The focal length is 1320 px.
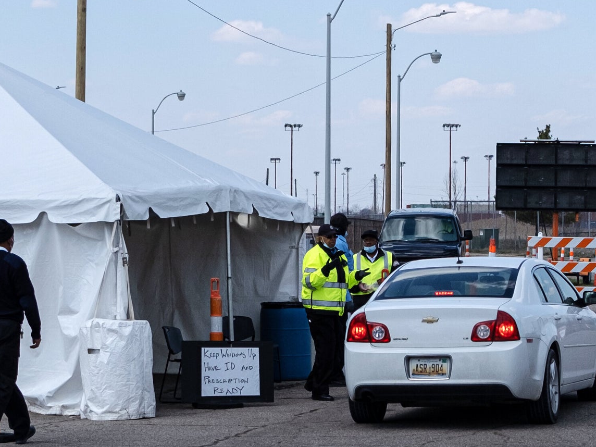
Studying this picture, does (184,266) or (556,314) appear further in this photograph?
(184,266)

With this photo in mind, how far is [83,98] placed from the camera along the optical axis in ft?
72.6

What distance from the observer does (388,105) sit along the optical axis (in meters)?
45.0

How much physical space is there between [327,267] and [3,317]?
440 centimetres

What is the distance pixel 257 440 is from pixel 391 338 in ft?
4.68

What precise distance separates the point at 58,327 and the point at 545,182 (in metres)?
20.1

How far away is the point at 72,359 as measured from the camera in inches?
511

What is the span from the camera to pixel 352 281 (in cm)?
1457

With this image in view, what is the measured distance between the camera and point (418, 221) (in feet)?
105

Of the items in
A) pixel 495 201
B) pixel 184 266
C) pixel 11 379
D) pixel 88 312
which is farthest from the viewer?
pixel 495 201

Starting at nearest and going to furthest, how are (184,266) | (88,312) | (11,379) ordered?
(11,379), (88,312), (184,266)

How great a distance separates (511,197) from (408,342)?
2059cm

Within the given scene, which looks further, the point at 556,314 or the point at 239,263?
the point at 239,263

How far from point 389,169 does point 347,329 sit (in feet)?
110

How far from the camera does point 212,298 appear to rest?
552 inches

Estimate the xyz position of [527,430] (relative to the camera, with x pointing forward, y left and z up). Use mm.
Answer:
(11169, -1929, -1737)

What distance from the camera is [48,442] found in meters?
11.0

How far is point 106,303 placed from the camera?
1285 centimetres

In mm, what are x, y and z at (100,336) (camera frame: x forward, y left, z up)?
(12430, 1859, -1063)

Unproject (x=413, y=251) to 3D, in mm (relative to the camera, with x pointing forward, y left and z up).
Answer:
(30428, -2662, -652)

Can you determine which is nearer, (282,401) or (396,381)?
(396,381)

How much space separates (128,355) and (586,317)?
14.7 ft

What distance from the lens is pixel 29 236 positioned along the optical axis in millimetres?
13154
